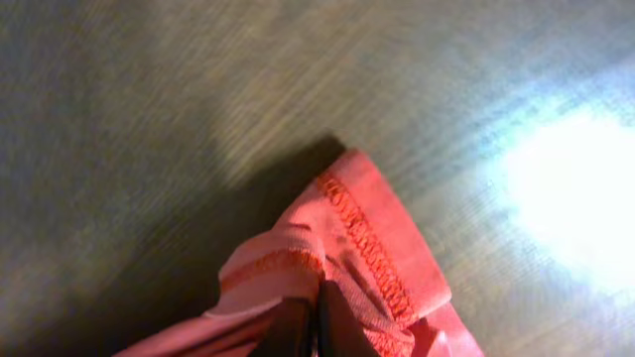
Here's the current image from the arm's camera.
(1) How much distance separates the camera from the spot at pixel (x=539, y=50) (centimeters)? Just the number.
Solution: 10.5
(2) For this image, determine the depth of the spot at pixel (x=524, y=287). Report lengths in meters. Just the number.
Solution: 0.131
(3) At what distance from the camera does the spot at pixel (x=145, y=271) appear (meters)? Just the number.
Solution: 0.143
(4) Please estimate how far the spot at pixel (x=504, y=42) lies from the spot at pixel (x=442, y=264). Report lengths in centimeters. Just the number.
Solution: 8.5
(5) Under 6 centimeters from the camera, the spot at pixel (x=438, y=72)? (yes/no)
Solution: no
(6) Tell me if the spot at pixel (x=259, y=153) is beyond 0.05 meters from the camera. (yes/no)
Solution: yes
